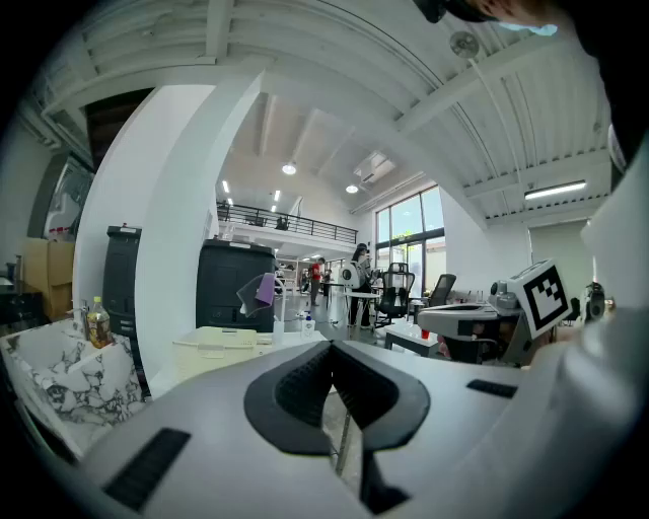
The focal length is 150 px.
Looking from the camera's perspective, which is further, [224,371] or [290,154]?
[290,154]

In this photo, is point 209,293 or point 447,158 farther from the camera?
point 447,158

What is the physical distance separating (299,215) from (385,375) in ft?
21.841

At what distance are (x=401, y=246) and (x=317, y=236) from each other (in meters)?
3.449

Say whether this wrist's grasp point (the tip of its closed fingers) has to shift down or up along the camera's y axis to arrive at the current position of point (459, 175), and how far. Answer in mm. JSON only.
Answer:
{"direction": "up", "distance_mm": 1399}

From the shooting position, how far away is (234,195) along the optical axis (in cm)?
515.8

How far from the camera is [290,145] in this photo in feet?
15.244

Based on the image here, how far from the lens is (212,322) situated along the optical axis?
807mm

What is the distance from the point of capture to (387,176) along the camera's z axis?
540.1 centimetres

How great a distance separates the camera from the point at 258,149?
4732 mm

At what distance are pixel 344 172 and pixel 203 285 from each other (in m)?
6.489

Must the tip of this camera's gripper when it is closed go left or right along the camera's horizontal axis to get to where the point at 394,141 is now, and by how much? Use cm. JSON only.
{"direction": "right", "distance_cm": 73.1}

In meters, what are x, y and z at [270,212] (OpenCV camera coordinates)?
(-2.357, -2.109, 5.930)

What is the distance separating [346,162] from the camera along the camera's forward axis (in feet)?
17.115

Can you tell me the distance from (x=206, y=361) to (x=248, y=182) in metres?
6.562

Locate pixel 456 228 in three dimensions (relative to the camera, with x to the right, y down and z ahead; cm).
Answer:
(360.7, -97.4, 347.8)

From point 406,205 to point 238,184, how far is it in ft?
21.573

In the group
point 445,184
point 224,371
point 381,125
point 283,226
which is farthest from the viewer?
point 283,226

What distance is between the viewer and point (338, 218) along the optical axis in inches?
272.81

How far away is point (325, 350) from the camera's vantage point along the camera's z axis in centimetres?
9.4

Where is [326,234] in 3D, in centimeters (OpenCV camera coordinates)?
(-6.3, -128.2, 674.6)

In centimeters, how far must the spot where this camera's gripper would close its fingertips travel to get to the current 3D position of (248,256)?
101.3

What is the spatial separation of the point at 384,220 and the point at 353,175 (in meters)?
2.342

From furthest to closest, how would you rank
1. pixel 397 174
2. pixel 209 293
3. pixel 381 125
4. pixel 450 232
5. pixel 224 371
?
pixel 397 174
pixel 450 232
pixel 381 125
pixel 209 293
pixel 224 371

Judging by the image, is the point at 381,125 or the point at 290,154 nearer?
the point at 381,125

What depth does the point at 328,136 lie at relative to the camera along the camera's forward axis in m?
4.119

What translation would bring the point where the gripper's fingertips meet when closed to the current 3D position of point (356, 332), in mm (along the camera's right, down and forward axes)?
(466, 1089, 2251)
